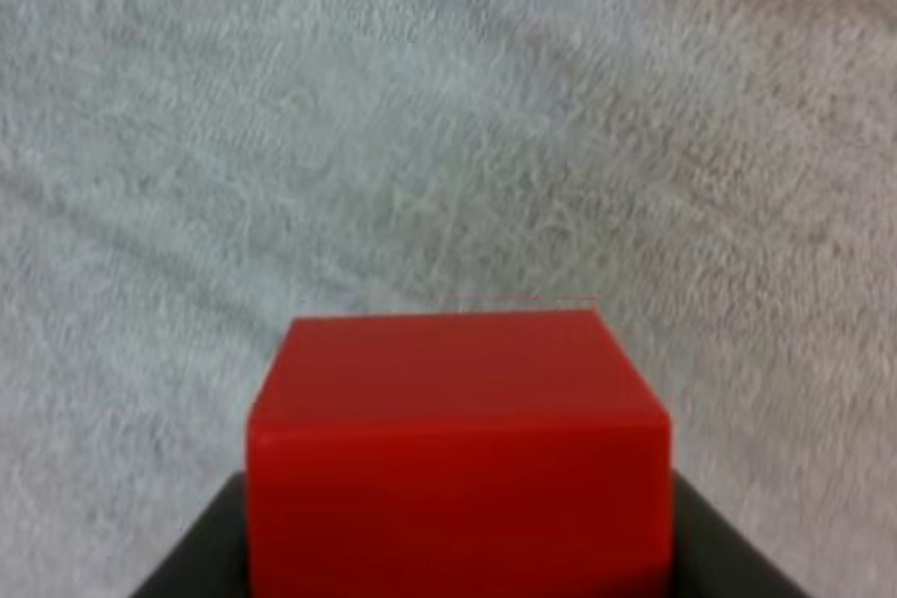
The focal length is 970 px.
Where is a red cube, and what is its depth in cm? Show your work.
Pixel: (460, 454)
Edge pixels: (247, 459), (670, 459)
Span in the image = 670 - 247 = 423 px
Physical span ≈ 3.8 cm
Distance from the camera = focal length * physical span / span in the image = 970 * 3.8 / 423 = 8.7 cm
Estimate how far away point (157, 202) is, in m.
0.268
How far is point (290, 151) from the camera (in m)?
0.266
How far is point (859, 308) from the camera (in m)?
0.276
